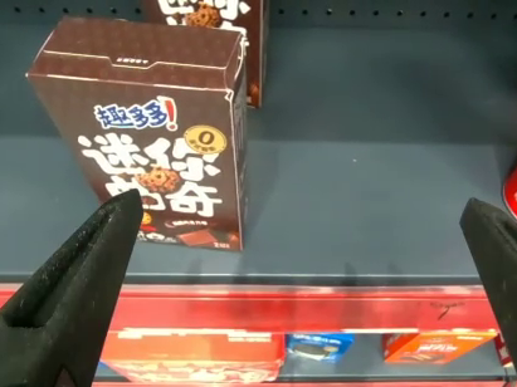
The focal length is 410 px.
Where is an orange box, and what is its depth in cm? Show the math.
Pixel: (429, 347)
Opposite edges: (384, 350), (481, 344)
Apparent size = √((481 − 384)² + (350 − 344)²) = 97 px
Physical size ≈ 15.1 cm
Distance from the camera = focal length × physical size / apparent size = 410 × 15.1 / 97 = 63.8 cm
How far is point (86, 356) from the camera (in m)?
0.092
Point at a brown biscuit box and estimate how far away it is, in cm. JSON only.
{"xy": [138, 82], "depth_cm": 17.7}
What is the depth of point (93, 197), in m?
0.322
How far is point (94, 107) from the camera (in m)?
0.191
